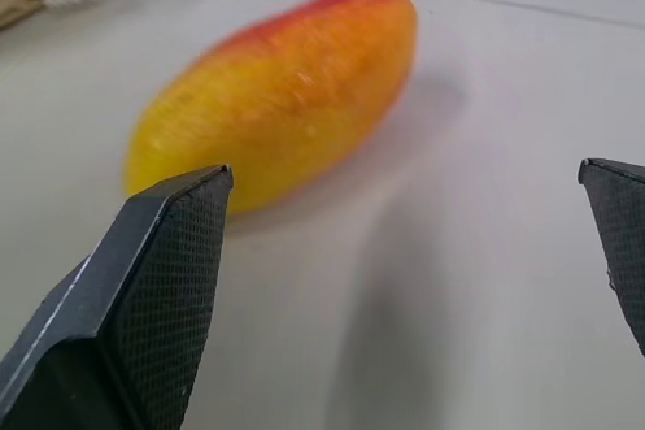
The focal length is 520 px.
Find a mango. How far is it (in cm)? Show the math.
Location: (283, 98)
Opposite edges: (233, 35), (314, 177)
Span in pixels = √((314 − 233)² + (177 − 35)²) = 163 px
Physical span ≈ 4.8 cm
Distance from the camera = focal length × physical span / span in pixels = 520 × 4.8 / 163 = 15.3 cm
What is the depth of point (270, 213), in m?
0.159
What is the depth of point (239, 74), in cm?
14.0
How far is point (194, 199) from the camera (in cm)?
8.0
